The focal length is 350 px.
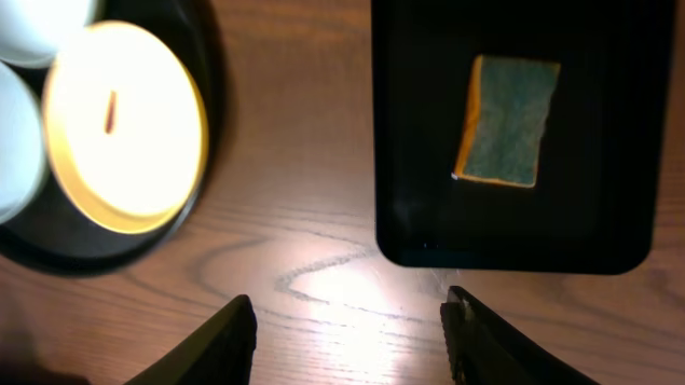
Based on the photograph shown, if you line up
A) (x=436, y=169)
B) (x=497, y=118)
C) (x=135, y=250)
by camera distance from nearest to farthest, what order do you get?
(x=497, y=118) → (x=436, y=169) → (x=135, y=250)

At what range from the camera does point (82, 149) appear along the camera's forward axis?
34.3 cm

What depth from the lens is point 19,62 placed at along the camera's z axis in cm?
33.1

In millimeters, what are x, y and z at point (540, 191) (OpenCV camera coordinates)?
(158, -1, 279)

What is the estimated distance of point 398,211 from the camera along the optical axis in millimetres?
303

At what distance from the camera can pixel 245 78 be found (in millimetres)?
313

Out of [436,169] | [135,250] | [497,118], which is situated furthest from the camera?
[135,250]

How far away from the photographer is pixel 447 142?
28.7cm

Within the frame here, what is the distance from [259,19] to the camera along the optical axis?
0.303 meters

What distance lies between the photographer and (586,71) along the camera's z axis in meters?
0.261

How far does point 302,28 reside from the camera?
0.297 meters

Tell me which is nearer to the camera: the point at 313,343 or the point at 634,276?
the point at 634,276

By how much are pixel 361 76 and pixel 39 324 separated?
1.513ft

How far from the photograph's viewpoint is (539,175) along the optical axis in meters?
0.278

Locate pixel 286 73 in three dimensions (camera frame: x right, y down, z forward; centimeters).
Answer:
(-4.9, -10.4, 30.5)

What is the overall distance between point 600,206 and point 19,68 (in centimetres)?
55.2

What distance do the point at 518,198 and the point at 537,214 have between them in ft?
0.064

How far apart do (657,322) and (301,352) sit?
11.92 inches

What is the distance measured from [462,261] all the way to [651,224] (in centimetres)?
13.7

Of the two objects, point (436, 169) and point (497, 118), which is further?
point (436, 169)

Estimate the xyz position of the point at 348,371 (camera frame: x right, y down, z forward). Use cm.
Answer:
(0.6, 17.3, 33.7)

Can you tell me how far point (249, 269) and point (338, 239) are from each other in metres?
0.094
